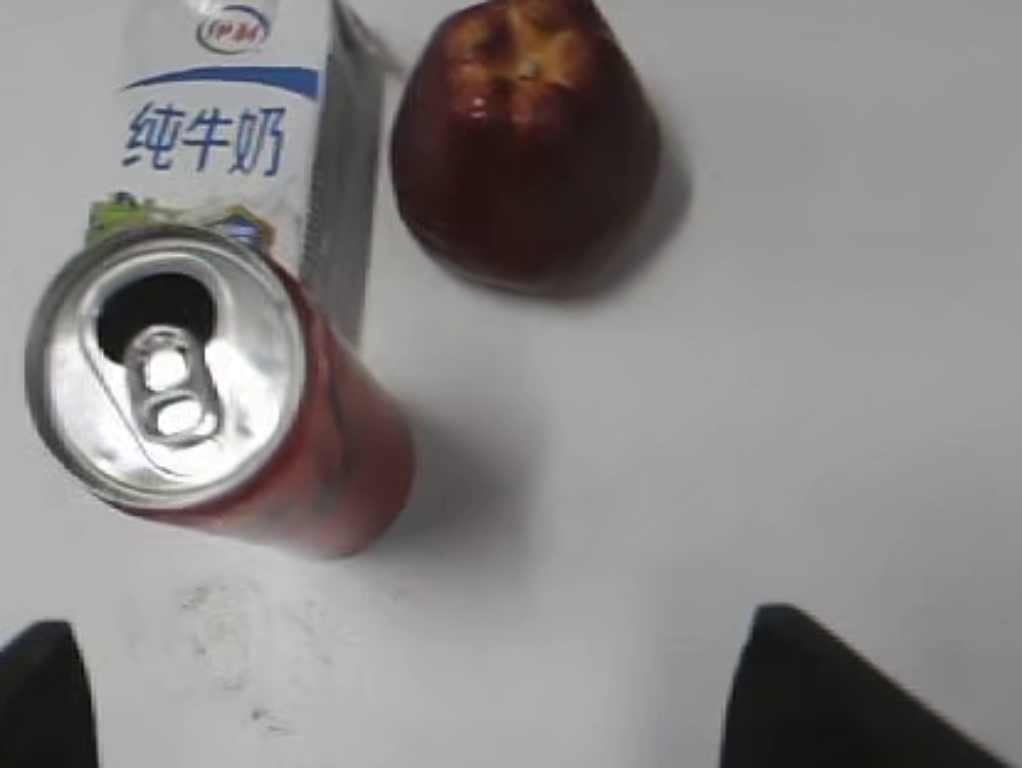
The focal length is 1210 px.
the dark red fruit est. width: 69 millimetres
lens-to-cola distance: 217 millimetres
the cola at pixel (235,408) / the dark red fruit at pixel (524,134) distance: 112 millimetres
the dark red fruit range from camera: 286 millimetres
